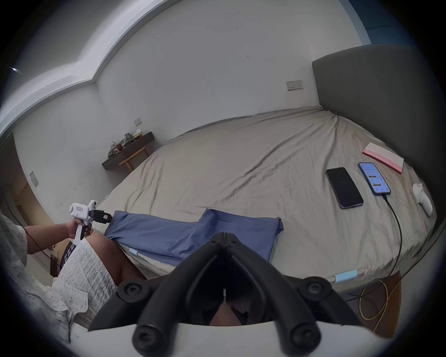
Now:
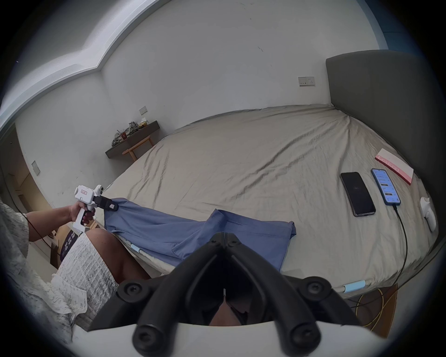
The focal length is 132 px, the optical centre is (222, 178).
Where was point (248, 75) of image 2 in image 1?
[237, 84]
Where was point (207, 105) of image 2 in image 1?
[199, 115]
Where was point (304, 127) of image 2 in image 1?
[292, 130]
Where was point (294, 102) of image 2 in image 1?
[283, 107]
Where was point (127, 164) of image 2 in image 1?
[123, 175]
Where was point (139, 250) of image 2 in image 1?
[137, 253]
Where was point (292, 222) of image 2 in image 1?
[278, 218]
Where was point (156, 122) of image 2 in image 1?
[151, 133]
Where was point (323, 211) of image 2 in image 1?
[309, 206]
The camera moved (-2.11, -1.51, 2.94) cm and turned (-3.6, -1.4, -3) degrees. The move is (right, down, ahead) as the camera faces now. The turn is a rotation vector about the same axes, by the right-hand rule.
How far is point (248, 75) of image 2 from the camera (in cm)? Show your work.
In image 1: (237, 84)
Lens distortion: too large to triangulate
Depth by eye ≈ 106.2 cm
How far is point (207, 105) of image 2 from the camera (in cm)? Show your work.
In image 1: (199, 115)
Lens distortion: too large to triangulate
Depth by eye ≈ 140.2 cm
